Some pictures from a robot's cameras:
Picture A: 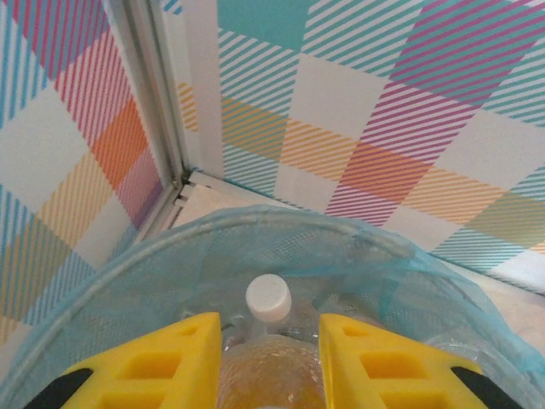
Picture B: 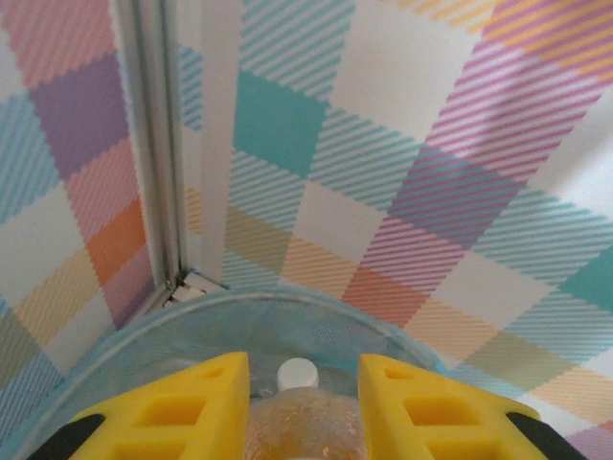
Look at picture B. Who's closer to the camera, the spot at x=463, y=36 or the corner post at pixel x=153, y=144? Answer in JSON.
{"value": "spot at x=463, y=36"}

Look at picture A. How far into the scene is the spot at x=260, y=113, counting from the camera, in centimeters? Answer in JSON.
{"value_cm": 41.0}

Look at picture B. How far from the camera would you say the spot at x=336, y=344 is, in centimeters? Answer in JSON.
{"value_cm": 28.2}

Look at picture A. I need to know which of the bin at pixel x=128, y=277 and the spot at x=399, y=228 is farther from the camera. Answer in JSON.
{"value": "spot at x=399, y=228"}

